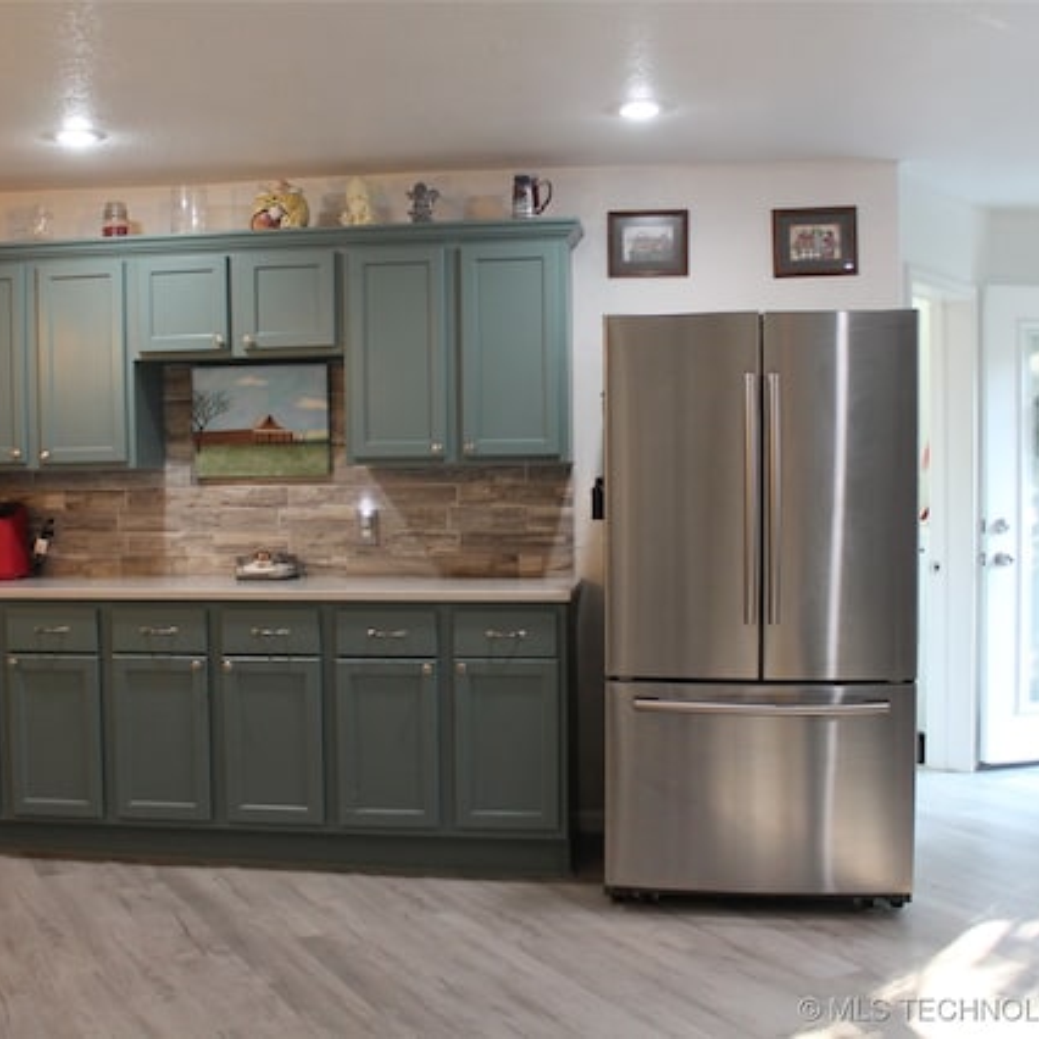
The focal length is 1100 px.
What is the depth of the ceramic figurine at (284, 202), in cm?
404.7
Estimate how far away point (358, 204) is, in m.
4.027
